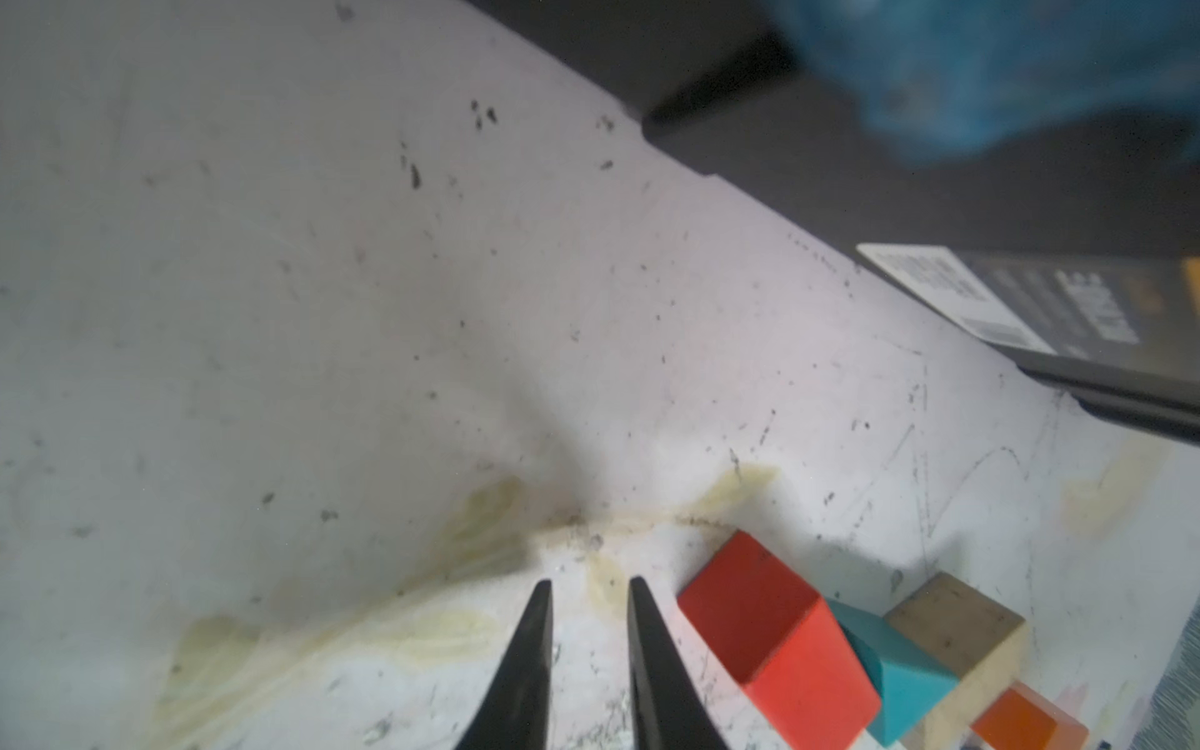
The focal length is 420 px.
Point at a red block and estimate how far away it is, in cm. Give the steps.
Position in the image: (764, 620)
Edges: (739, 683), (829, 609)
Size in the image = √((829 − 739)² + (683 − 609)²) = 117 px
Real size ≈ 2.8 cm
Distance = focal length × real size ÷ size in the image = 420 × 2.8 ÷ 117 = 10.1 cm
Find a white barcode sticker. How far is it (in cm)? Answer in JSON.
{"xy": [931, 272], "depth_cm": 9.7}
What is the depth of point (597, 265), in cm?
9.4
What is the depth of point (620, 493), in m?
0.11
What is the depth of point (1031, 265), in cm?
7.5
